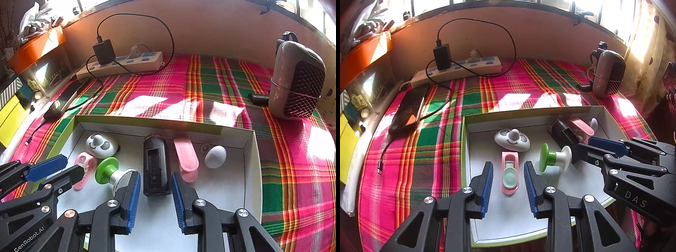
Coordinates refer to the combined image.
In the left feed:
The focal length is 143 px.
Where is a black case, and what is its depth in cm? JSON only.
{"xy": [157, 168], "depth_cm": 13.5}
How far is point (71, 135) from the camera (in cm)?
18.6
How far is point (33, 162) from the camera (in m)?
0.197
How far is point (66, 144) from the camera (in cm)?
17.9
